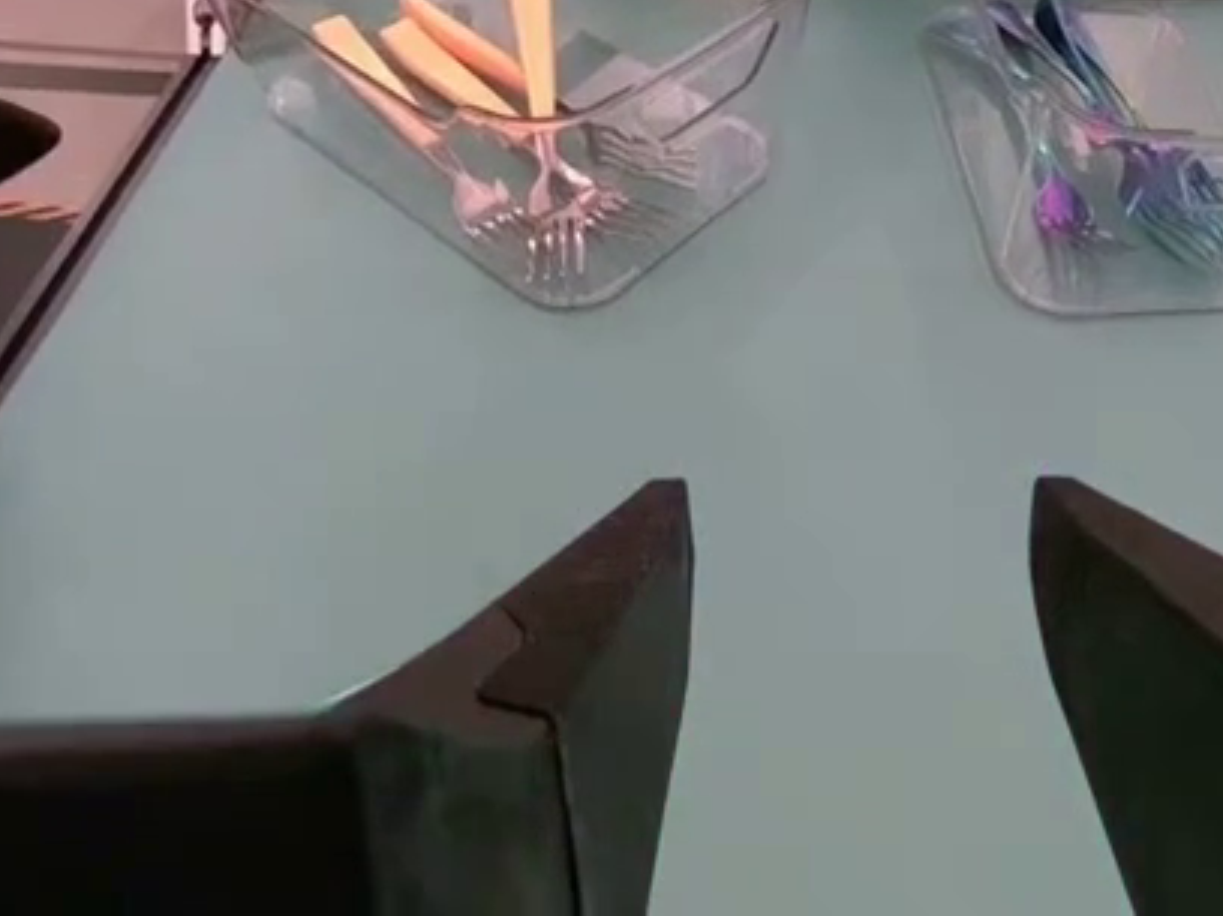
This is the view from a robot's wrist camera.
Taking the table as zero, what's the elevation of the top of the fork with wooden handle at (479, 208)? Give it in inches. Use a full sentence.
Measured up from the table, the highest point of the fork with wooden handle at (479, 208) is at 3 inches.

